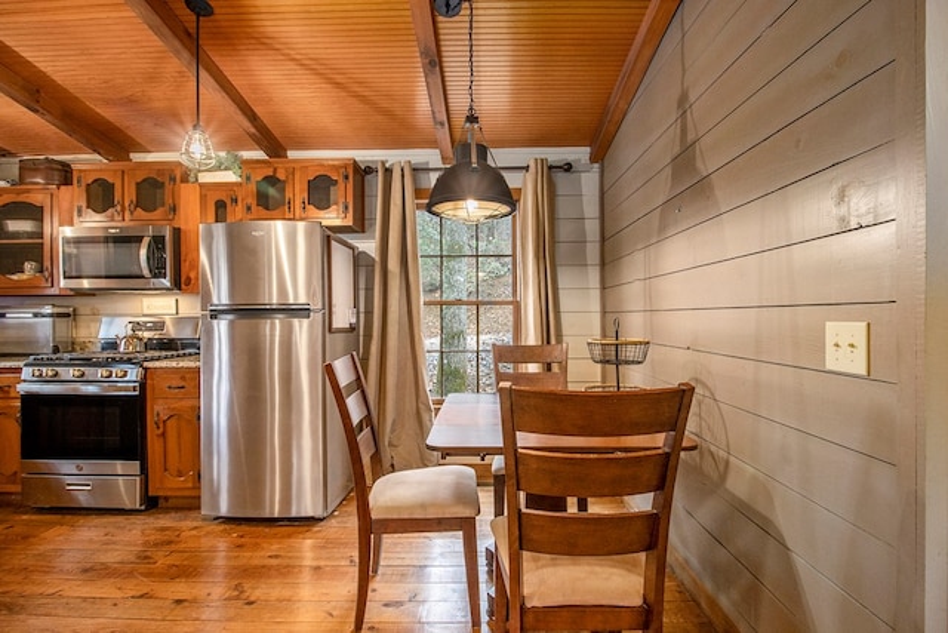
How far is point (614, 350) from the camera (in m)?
2.194
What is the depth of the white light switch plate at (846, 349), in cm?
114.6
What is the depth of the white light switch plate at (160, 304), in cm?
361.7
